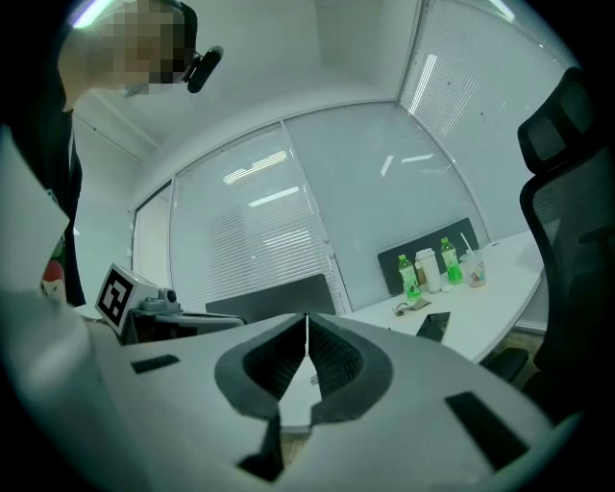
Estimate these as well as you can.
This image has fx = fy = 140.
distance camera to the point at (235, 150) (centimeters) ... 110.4
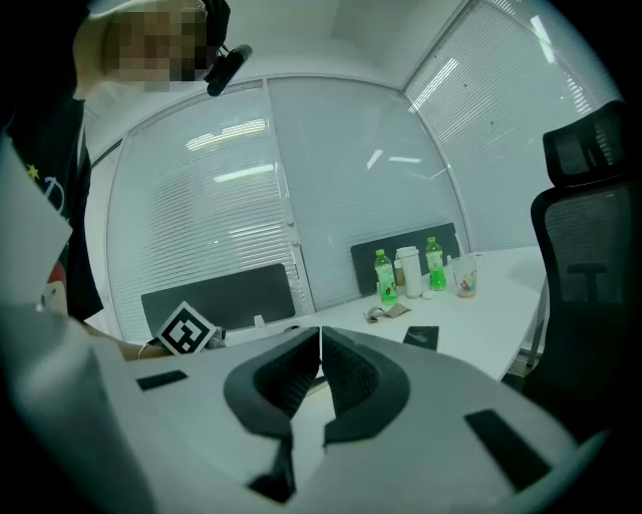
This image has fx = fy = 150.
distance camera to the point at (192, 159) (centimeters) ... 60.7
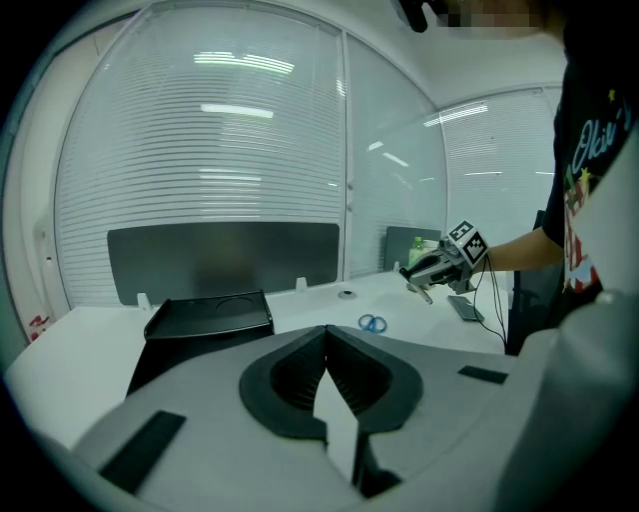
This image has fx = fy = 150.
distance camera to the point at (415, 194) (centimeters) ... 88.6
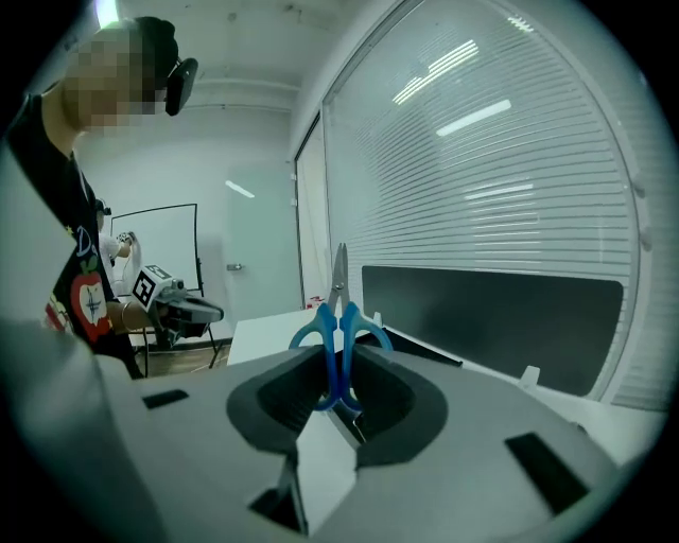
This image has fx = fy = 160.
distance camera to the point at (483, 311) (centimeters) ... 29.4
